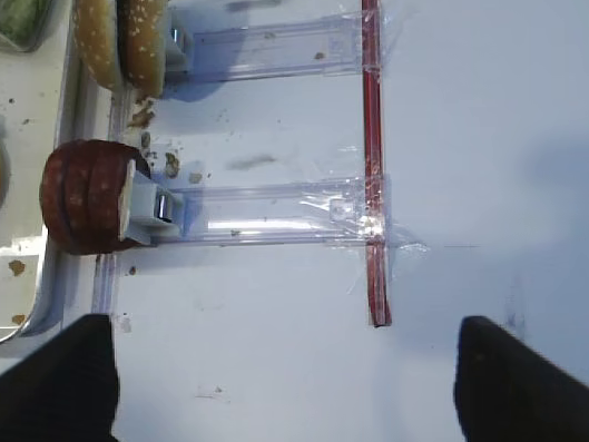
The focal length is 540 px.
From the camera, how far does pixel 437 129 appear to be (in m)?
0.321

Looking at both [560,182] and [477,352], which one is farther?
[560,182]

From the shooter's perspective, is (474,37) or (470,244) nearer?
(470,244)

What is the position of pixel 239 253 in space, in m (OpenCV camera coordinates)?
(-0.033, 0.019, 0.326)

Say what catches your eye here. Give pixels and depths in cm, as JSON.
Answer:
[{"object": "red strip", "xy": [372, 124], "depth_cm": 32.9}, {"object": "patties", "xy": [85, 195], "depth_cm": 28.7}]

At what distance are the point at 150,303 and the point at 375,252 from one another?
0.453 ft

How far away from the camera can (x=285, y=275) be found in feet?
1.045

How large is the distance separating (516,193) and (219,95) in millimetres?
190

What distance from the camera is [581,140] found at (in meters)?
0.304

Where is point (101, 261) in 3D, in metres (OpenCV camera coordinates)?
(-0.121, 0.025, 0.341)

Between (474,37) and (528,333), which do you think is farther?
(474,37)

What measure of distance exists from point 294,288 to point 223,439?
91mm

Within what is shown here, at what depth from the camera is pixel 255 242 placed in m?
0.326

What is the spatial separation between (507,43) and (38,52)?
312 millimetres

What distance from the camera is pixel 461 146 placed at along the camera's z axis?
316 millimetres

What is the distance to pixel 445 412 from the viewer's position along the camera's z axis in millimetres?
288

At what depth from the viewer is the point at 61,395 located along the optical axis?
0.312 ft

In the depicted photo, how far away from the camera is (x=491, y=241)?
0.302 m
